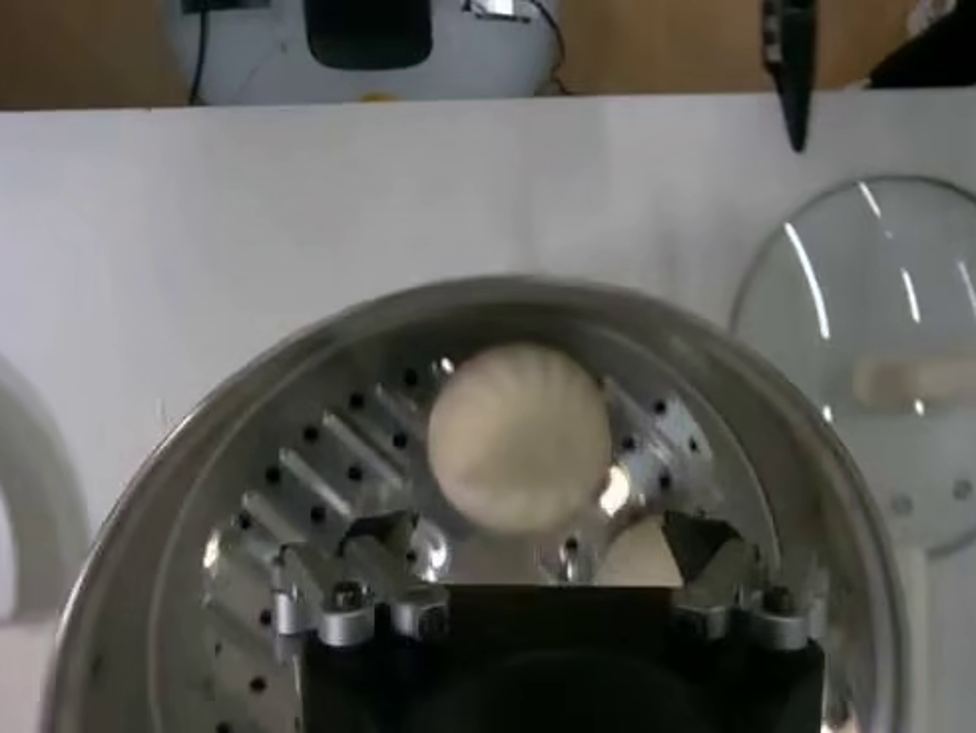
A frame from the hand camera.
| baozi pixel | <520, 441> |
